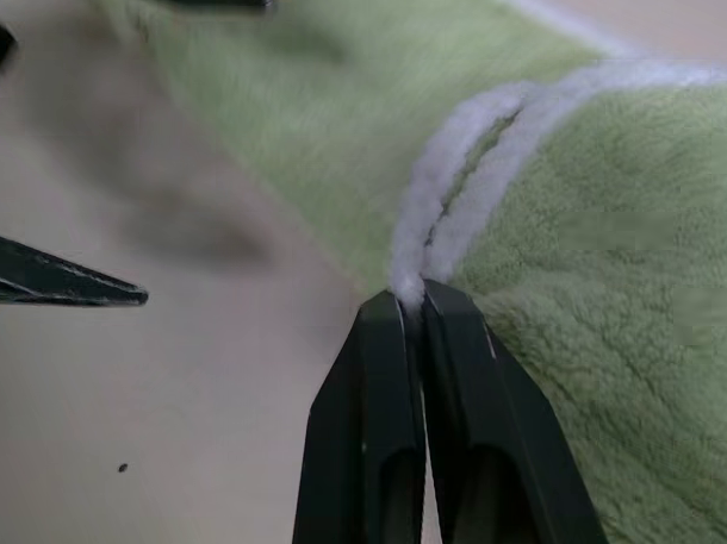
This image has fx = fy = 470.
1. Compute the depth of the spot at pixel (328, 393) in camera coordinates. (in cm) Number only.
6.9
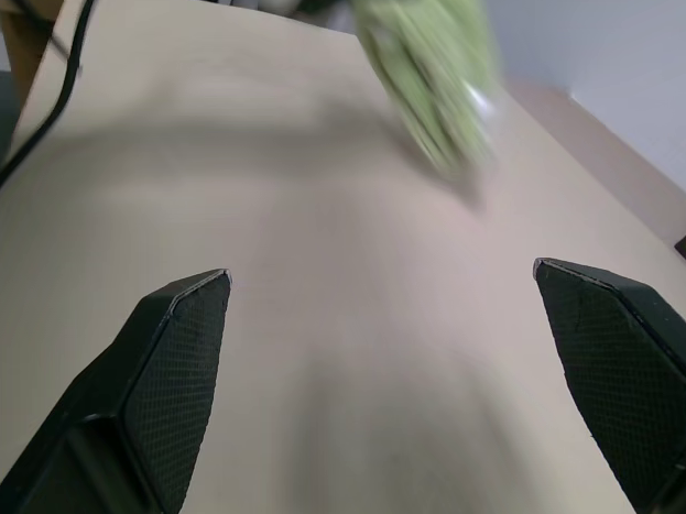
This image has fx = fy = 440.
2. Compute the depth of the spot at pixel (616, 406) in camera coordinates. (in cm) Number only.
7.3
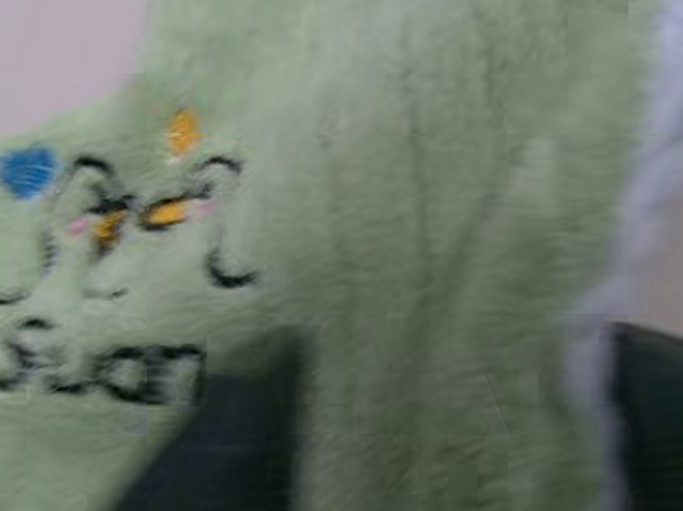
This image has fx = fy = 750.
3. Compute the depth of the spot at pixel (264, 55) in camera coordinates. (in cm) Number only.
14.1
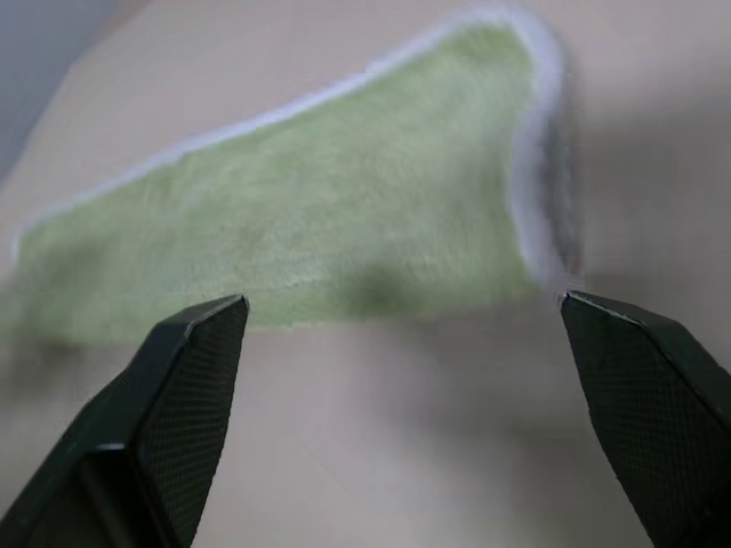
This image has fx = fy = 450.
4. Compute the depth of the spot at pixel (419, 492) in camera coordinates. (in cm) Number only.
11.8
